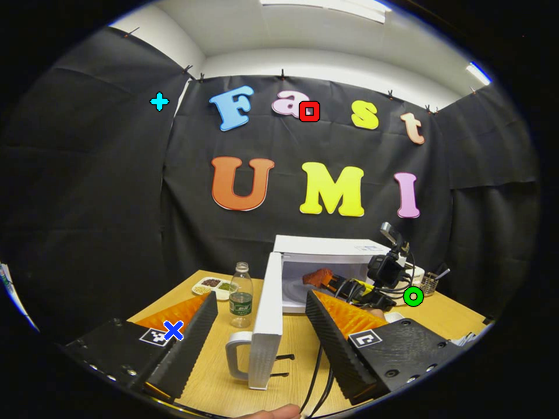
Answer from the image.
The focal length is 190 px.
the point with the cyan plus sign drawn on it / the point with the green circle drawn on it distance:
55 inches.
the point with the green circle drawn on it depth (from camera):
18 inches.
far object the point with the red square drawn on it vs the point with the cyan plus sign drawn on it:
The point with the red square drawn on it.
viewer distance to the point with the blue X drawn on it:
3 inches.
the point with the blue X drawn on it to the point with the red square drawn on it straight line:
42 inches.
